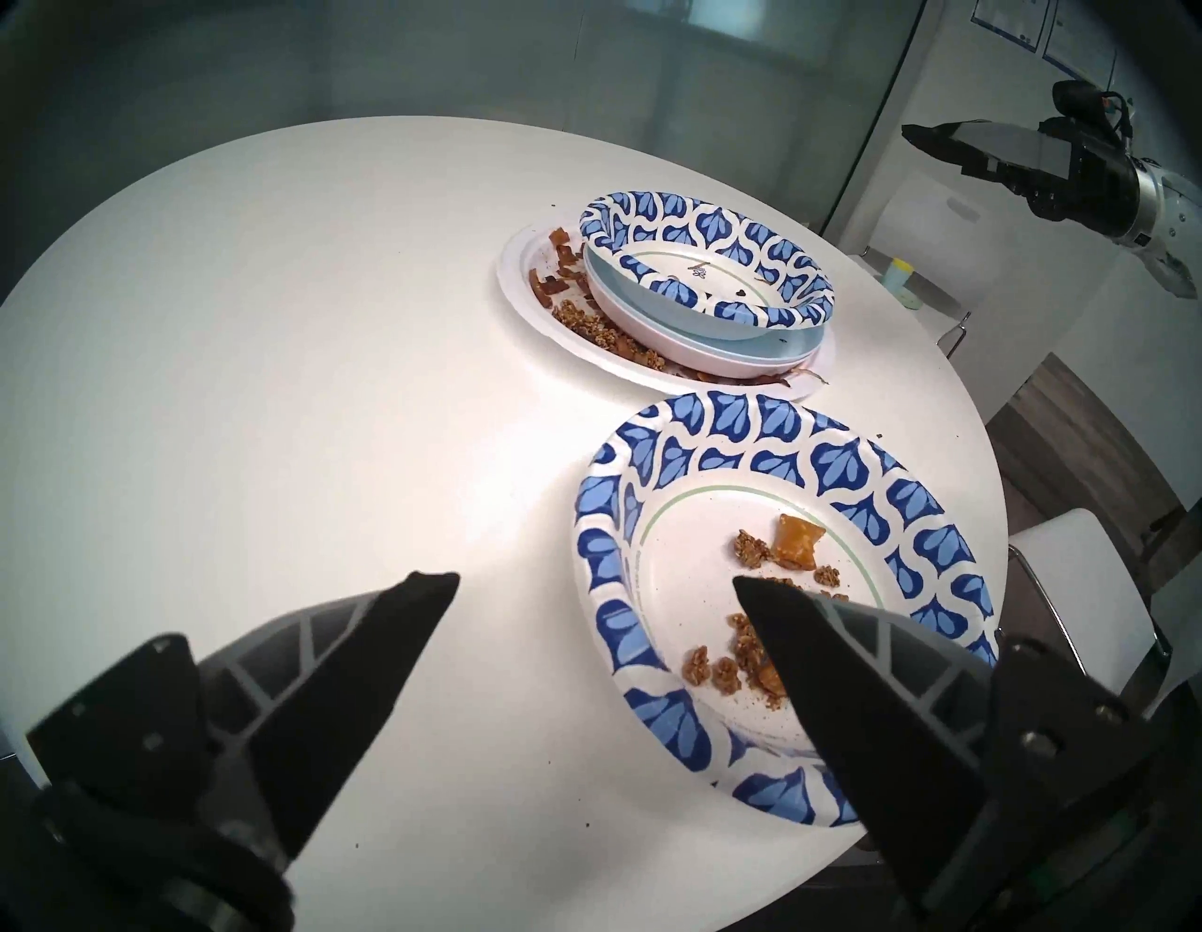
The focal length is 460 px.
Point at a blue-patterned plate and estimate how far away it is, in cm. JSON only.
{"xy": [695, 257], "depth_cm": 37.4}
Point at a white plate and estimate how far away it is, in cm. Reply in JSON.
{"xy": [527, 250], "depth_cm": 33.8}
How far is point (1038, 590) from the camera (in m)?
0.669
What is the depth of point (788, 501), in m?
0.236
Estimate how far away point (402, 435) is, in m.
0.218
